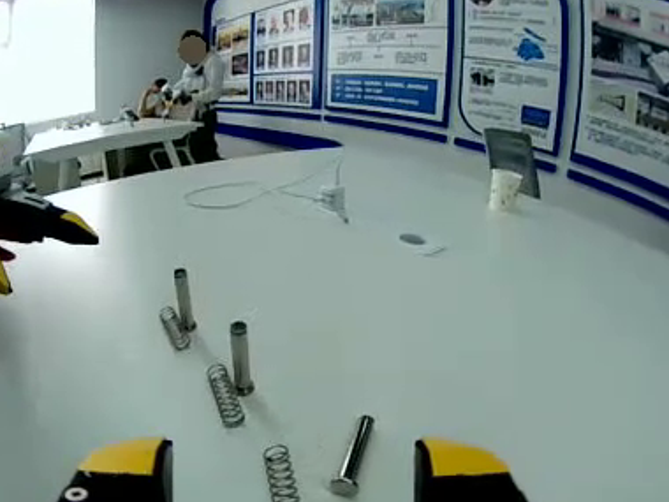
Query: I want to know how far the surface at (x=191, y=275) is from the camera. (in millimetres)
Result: Looks like 397 millimetres.
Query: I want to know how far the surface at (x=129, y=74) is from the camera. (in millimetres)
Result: The depth is 3687 millimetres.
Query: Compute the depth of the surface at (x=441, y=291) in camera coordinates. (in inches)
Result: 16.0 inches or so.
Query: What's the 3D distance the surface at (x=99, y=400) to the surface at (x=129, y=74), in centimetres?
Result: Just about 475.9 centimetres.
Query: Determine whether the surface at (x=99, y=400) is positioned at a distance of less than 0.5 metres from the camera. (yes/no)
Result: Yes
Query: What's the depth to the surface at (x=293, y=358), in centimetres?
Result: That's 28.7 centimetres.
